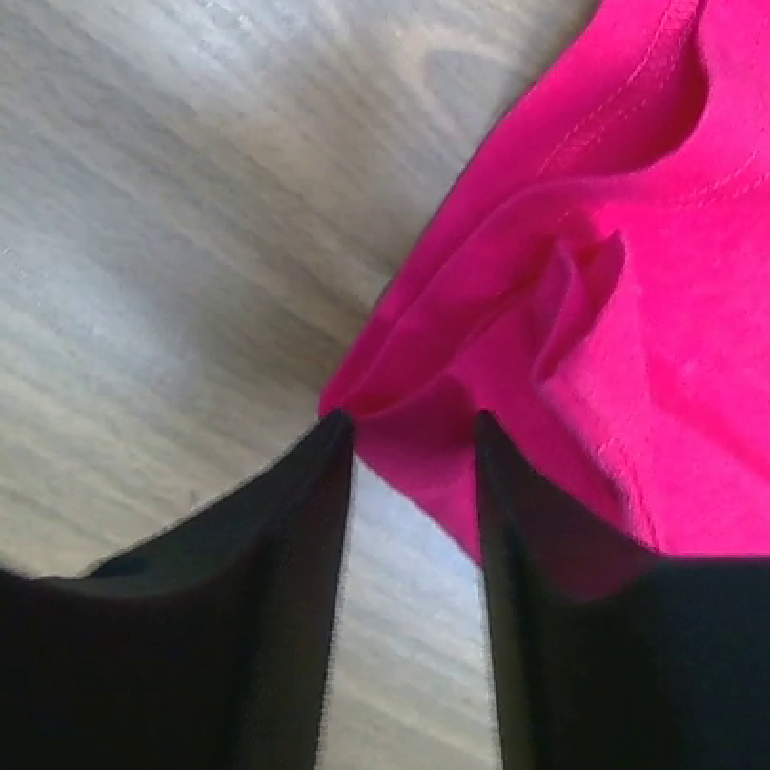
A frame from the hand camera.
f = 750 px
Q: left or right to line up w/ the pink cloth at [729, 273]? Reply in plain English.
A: In this image, the pink cloth at [729, 273] sits on the gripper's right.
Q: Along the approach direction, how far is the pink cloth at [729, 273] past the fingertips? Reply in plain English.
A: Along the gripper's pointing direction, the pink cloth at [729, 273] lies ahead of the fingertips by 1.4 inches.
